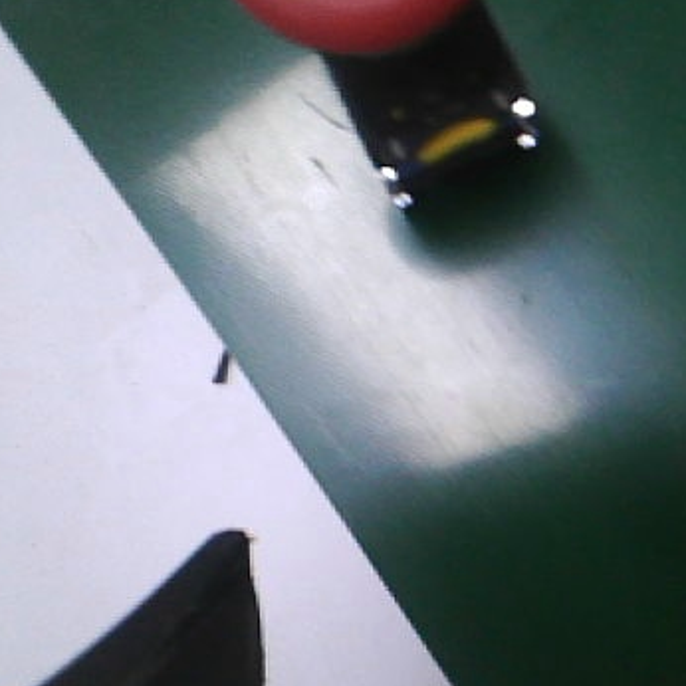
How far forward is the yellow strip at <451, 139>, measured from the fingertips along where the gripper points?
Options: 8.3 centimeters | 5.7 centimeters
5.7 centimeters
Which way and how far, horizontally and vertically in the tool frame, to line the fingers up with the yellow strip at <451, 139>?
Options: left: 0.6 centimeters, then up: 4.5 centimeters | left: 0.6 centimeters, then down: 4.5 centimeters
left: 0.6 centimeters, then up: 4.5 centimeters
